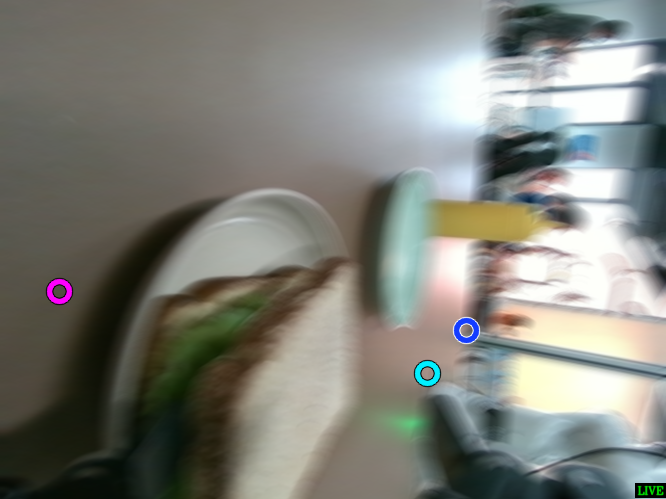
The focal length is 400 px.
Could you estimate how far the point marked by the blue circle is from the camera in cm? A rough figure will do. Roughly 139 cm from the viewpoint.
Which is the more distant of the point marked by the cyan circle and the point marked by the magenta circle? The farther one is the point marked by the cyan circle.
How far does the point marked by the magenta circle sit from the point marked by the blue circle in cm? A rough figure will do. About 138 cm.
